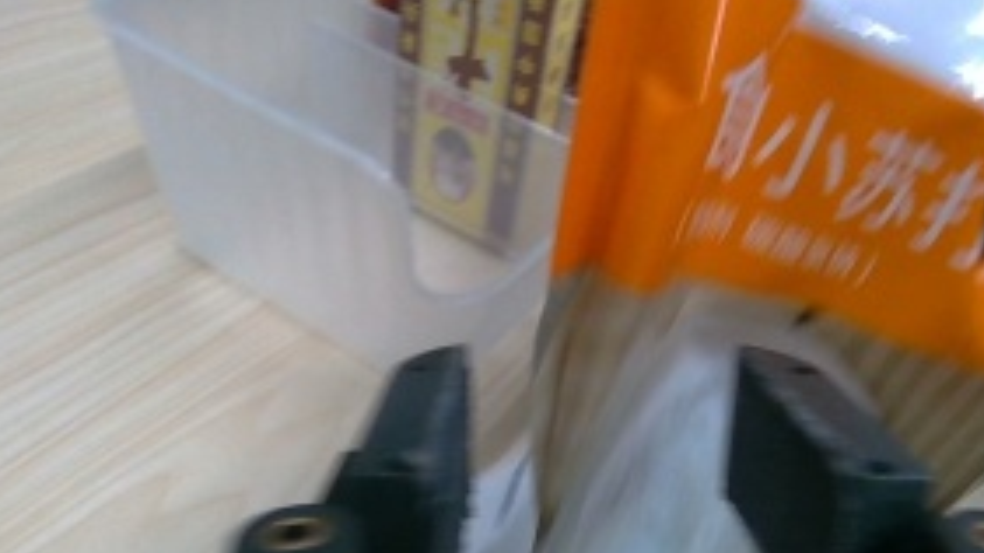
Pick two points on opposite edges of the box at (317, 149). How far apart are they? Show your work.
True span ≈ 10.3 cm
Edges: (204, 258), (406, 64)
Apparent span = √((406 − 204)² + (258 − 64)²) = 280 px
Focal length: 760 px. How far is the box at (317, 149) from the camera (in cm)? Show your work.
Distance from the camera = focal length × true span / apparent span = 760 × 10.3 / 280 = 28.0 cm
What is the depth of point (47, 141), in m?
0.313
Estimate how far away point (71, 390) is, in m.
0.234
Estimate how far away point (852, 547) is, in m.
0.077
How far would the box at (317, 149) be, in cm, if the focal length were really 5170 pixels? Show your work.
Distance from the camera = focal length × true span / apparent span = 5170 × 10.3 / 280 = 190.2 cm
